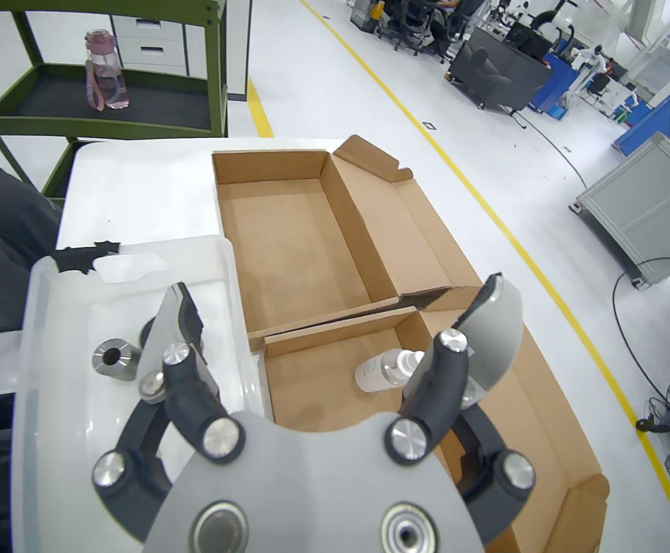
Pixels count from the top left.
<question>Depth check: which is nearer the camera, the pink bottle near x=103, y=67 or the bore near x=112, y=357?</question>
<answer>The bore is nearer.</answer>
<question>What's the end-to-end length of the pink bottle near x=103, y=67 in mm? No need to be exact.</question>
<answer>Probably 221 mm.</answer>
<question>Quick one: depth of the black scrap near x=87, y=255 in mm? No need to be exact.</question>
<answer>256 mm or so.</answer>
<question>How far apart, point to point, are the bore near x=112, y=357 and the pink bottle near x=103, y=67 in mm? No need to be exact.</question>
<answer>They're about 951 mm apart.</answer>
